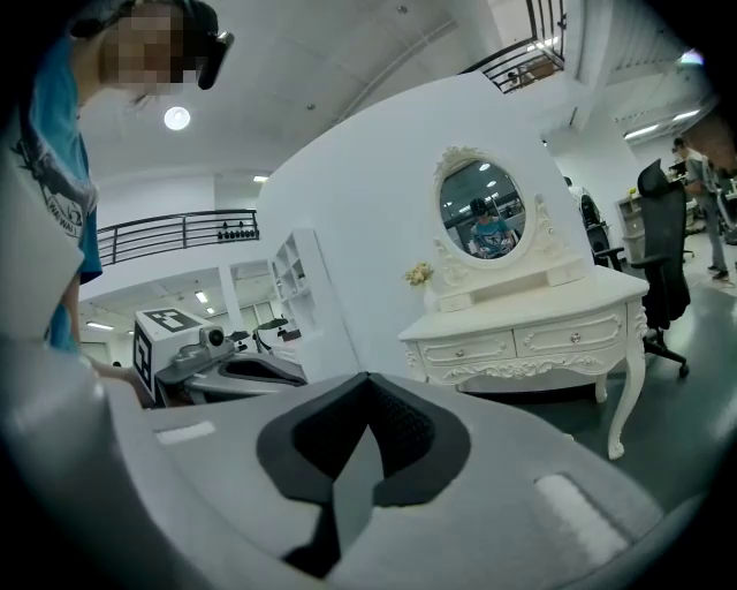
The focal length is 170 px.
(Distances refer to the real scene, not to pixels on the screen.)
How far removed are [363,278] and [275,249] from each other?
1.933 m

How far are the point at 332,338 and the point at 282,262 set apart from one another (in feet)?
3.821

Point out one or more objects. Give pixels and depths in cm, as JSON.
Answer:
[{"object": "dressing table", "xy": [530, 332], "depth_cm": 44.4}]

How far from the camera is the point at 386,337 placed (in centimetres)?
146.9

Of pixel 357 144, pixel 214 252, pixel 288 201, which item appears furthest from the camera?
pixel 214 252

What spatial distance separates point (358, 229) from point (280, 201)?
174.6 cm

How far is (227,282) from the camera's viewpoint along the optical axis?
270.8 cm

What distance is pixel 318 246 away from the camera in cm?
185.3

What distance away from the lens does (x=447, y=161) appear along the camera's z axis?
0.791m

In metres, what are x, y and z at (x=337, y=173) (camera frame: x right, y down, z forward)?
(-0.292, -1.094, 1.427)

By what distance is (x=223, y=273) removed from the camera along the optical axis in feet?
8.779

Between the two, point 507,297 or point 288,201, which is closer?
point 507,297

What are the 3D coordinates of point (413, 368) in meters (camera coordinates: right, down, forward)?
(0.217, 0.376, 0.795)

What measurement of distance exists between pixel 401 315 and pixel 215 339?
4.088ft

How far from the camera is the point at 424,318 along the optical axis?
947mm

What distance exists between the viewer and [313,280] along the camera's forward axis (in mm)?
1736

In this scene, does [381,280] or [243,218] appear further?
[243,218]

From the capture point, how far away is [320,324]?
1693 millimetres
